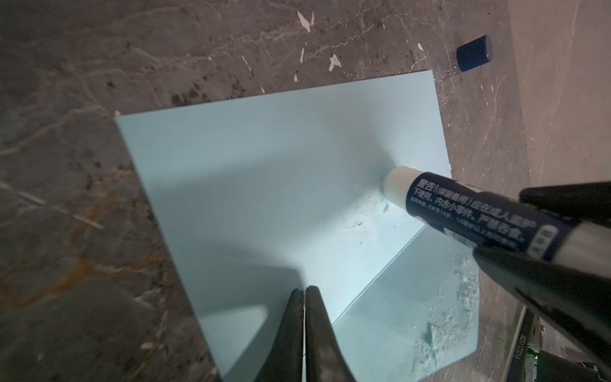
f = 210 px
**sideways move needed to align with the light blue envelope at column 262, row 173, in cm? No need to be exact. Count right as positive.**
-2

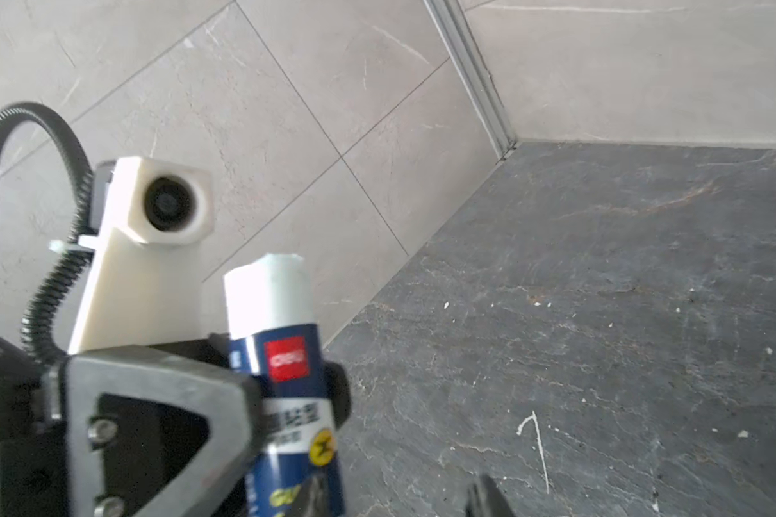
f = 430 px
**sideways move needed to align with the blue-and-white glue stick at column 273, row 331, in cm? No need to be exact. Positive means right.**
-3

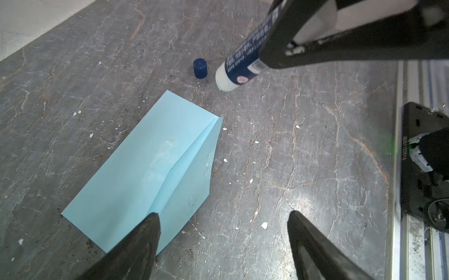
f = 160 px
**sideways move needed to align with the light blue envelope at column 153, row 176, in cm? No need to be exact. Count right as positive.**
-10

